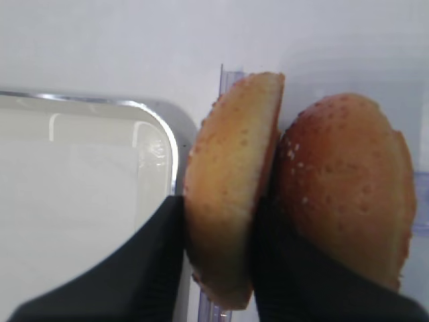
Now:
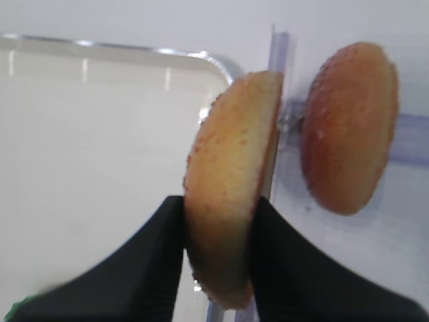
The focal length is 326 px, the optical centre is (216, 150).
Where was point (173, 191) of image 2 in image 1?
hidden
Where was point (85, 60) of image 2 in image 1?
out of view
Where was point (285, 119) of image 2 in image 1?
hidden
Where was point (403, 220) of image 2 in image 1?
hidden
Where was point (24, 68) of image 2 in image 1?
out of view
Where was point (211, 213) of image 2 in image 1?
moved
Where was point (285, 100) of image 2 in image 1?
hidden
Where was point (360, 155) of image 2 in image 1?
hidden
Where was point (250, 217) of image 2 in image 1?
on the gripper
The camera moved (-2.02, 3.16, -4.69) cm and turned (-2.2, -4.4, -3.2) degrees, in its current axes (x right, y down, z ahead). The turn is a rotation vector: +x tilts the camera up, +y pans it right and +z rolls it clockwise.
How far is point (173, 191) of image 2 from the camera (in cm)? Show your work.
Same point in image 1: hidden, so can't triangulate
Estimated depth: about 26.0 cm
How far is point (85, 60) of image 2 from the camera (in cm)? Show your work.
Same point in image 1: out of view, so can't triangulate
Estimated depth: about 26.3 cm
